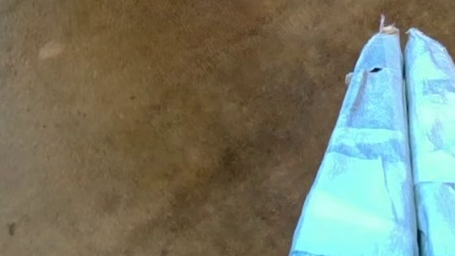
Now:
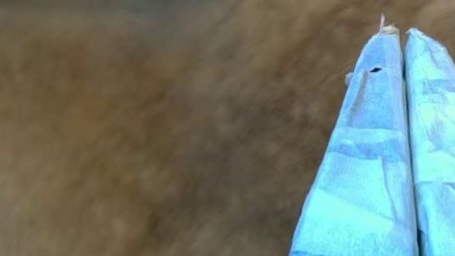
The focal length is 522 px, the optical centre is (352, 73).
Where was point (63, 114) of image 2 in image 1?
[156, 36]
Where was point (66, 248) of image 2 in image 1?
[139, 169]
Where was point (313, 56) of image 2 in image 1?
[411, 12]
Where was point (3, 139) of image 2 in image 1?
[94, 52]
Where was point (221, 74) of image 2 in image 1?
[317, 17]
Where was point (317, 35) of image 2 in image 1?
out of view
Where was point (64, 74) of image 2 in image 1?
out of view
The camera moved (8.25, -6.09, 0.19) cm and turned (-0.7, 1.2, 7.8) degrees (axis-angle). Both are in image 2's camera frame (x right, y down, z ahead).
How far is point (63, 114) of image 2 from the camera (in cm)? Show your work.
Same point in image 1: (156, 36)
Lens distortion: small
Corrected for the turn = (156, 36) rotated by (0.7, -1.2, -7.8) degrees = (140, 57)
Parallax in x = 140 - 63 = 77 px
Pixels from centre = 140 - 352 = -212 px
Depth = (focal length * move right - pixels from centre * move ahead) / parallax = (522 * 8.25 - (-212) * 0.19) / 77 = (4306.5 - (-40.28)) / 77 = 4346.78 / 77 = 56.5 cm
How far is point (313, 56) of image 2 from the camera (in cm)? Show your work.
Same point in image 1: (411, 12)
Lens distortion: small
Corrected for the turn = (411, 12) rotated by (0.7, -1.2, -7.8) degrees = (391, -1)
Parallax in x = 391 - 313 = 78 px
Pixels from centre = 391 - 352 = 39 px
Depth = (focal length * move right - pixels from centre * move ahead) / parallax = (522 * 8.25 - 39 * 0.19) / 78 = (4306.5 - 7.41) / 78 = 4299.09 / 78 = 55.1 cm
